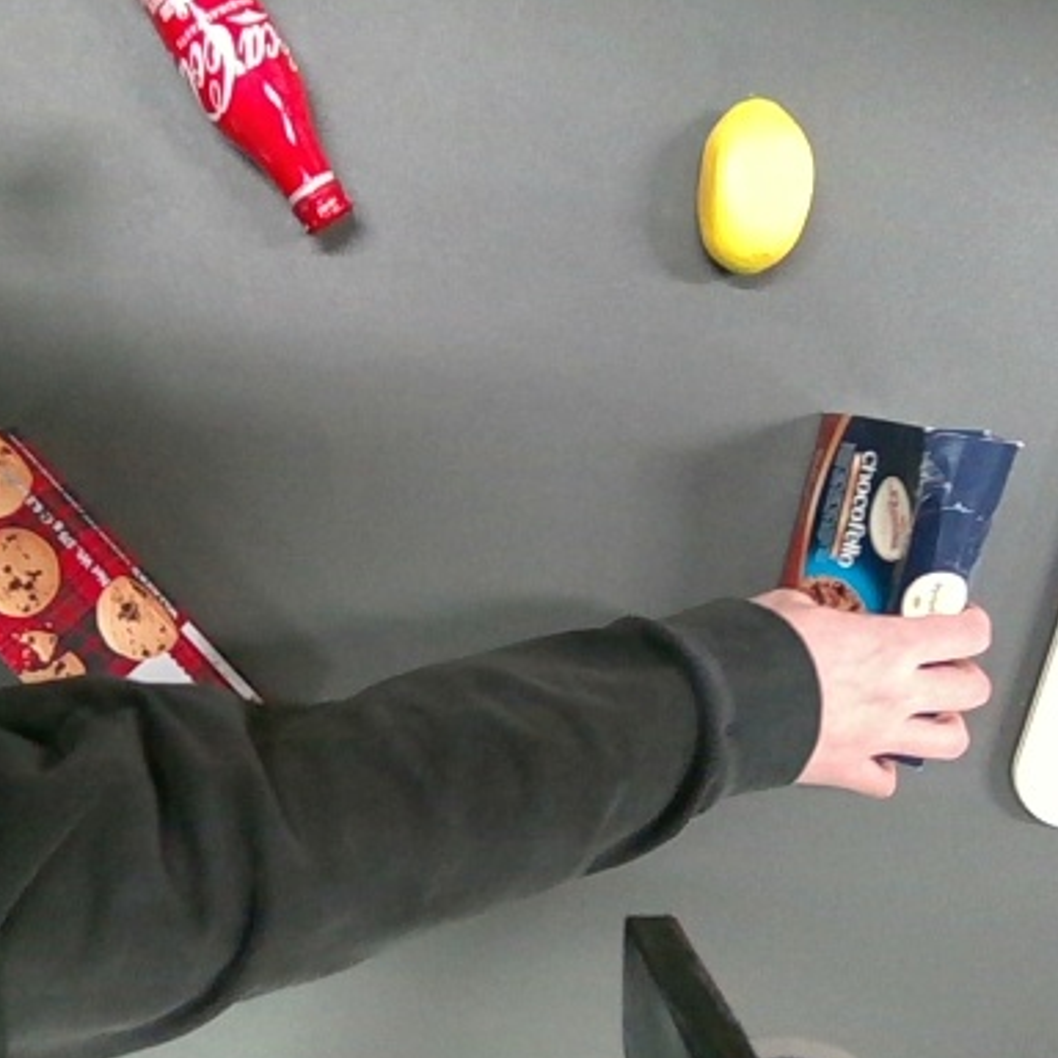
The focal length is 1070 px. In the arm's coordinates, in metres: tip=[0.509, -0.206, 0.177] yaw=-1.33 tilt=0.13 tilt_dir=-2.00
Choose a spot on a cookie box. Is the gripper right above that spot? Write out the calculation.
Cookie box: pixel (899, 519)
Spot straight below the gripper: (275, 497)
Offset right in the image ~ 0.273 m
Offset up in the image ~ 0.000 m
Image right, in the arm's axes = (cos(yaw), sin(yaw)) = (cos(-1.33), sin(-1.33)) = (0.238, -0.971)
Image up, in the arm's axes = (-sin(yaw), cos(yaw)) = (0.971, 0.238)
Move = offset right * image right + offset up * image up = 0.273 * (0.238, -0.971) + 0.000 * (0.971, 0.238) = (0.065, -0.265) m
Target = tip + move = (0.509, -0.206) + (0.065, -0.265) = (0.574, -0.471) m
Distance to move = sqrt(0.065**2 + (-0.265)**2) = 0.273 m
Lined up (within 0.02 m)? 0.273 >= 0.02, so no
